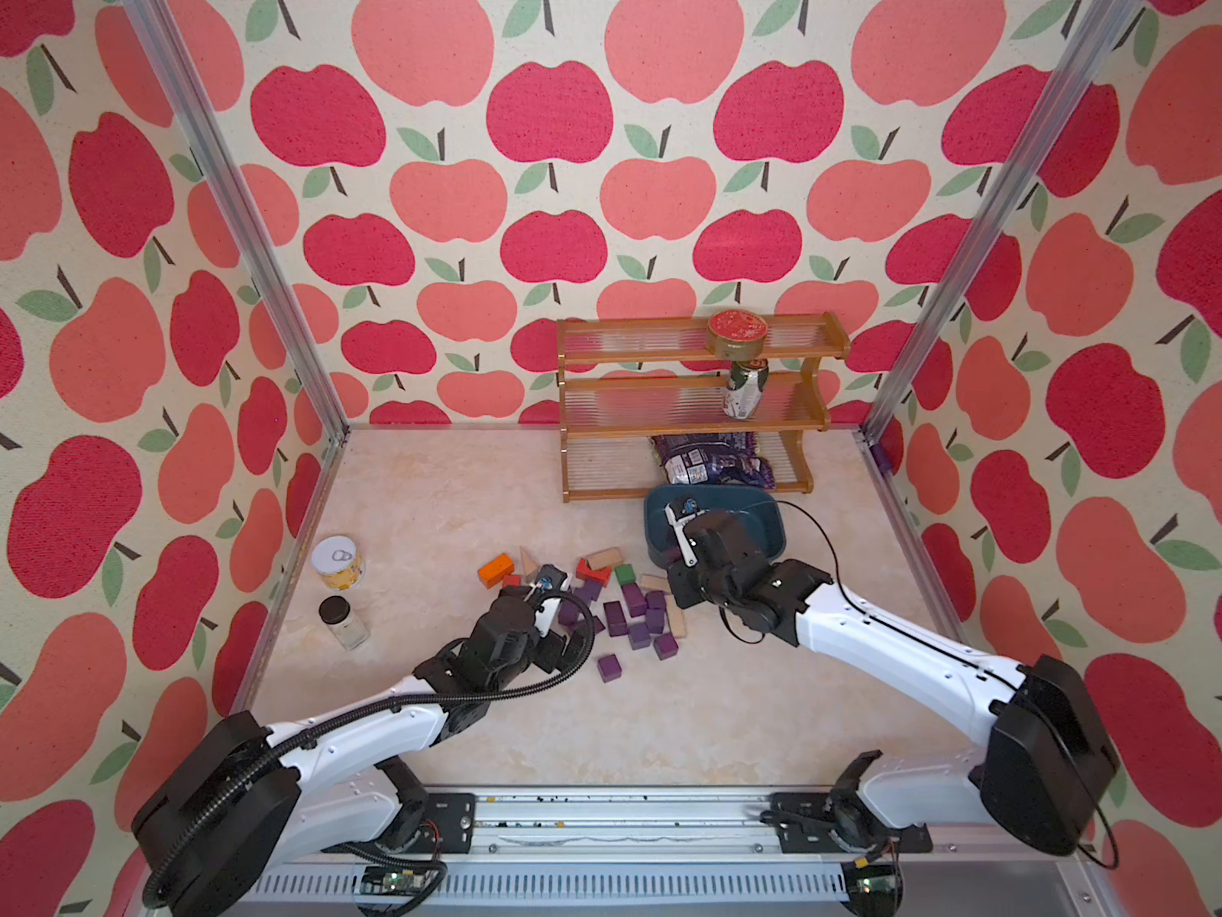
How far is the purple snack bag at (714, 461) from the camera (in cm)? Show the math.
Opposite edges: (661, 461), (766, 461)
Real size ≈ 20.2 cm
Size in the image = 766 - 661 = 105 px
Focal length ≈ 560 px
Distance from the camera = focal length · real size / size in the image = 560 · 20.2 / 105 = 107.7 cm
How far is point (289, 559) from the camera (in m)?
1.080
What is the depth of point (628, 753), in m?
0.817
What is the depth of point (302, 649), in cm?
91.4
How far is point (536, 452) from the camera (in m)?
1.195
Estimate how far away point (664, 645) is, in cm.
88.9
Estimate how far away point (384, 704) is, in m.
0.541
